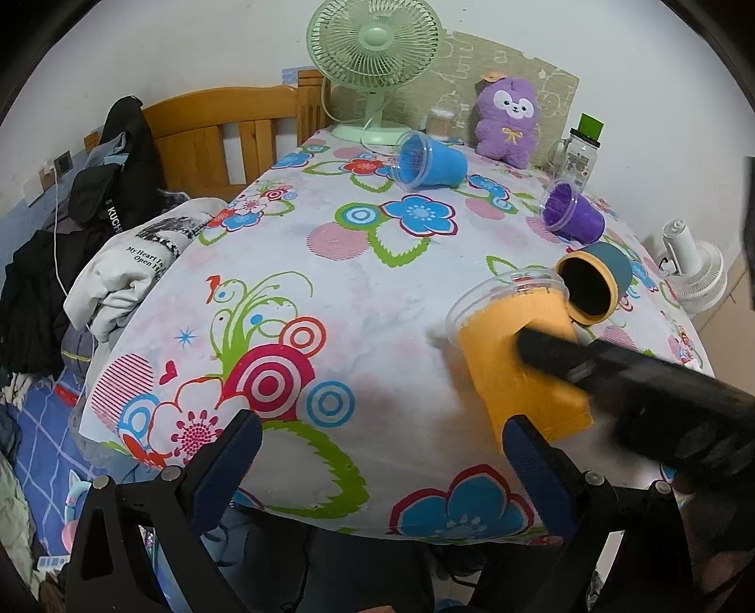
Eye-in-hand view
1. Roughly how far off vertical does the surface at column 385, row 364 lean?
90 degrees
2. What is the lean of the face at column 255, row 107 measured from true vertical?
2 degrees
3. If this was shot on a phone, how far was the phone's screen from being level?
43 degrees
